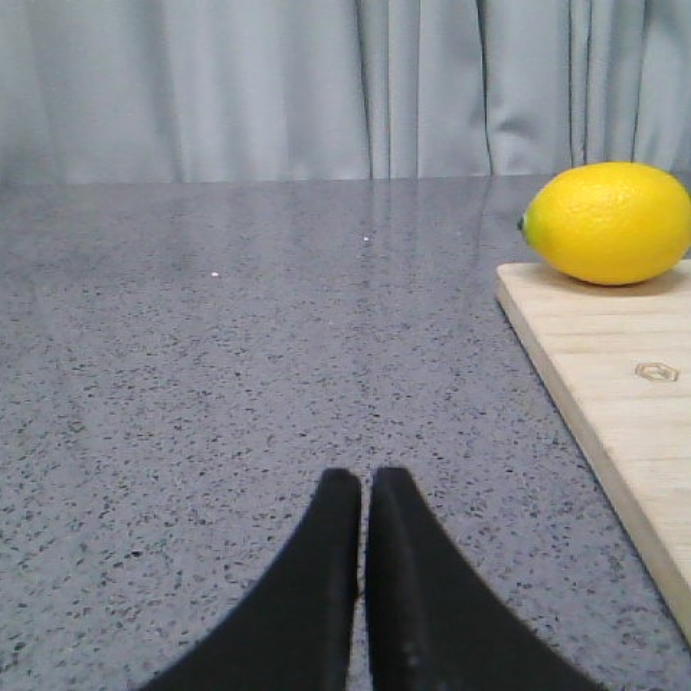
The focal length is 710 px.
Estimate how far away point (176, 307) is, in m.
0.416
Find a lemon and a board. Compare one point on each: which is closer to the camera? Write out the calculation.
Lemon: pixel (613, 223), depth ≈ 35.0 cm
Board: pixel (684, 377), depth ≈ 28.9 cm
Comparison: 28.9 < 35.0
Answer: board
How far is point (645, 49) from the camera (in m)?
0.698
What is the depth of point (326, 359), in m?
0.351
